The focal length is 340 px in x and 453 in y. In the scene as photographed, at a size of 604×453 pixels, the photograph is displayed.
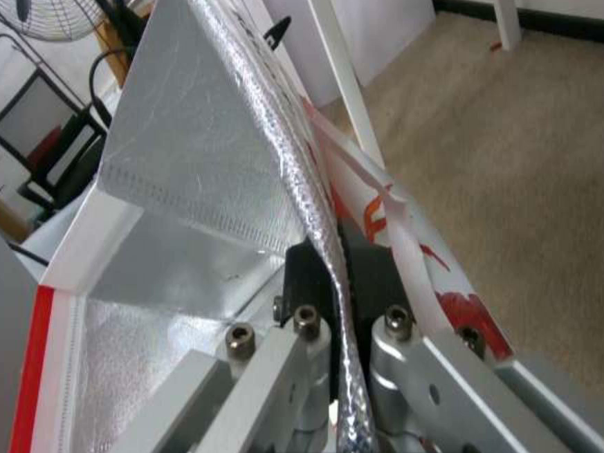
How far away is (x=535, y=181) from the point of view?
79.9cm

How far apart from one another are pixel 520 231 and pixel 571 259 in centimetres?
10.9

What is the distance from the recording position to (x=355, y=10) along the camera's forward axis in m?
1.353

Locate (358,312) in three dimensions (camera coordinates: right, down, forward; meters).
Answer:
(0.016, 0.019, 0.096)

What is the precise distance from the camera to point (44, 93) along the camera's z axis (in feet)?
7.251

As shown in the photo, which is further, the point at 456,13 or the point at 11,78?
the point at 11,78

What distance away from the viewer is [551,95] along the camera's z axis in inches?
35.42

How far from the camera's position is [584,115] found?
32.03 inches

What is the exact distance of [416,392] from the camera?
82 millimetres

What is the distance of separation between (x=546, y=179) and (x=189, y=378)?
941mm

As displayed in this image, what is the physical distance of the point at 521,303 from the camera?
26.53 inches

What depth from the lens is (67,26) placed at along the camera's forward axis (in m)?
1.260

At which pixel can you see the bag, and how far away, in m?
(316, 202), 0.110 m

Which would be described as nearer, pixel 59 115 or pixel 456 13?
pixel 456 13

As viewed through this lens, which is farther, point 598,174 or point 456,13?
point 456,13

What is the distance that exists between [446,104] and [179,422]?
4.035 ft

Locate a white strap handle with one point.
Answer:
[399,224]

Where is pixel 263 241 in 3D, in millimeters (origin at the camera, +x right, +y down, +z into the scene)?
(-26, 8, 236)

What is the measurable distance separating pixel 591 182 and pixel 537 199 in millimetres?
102
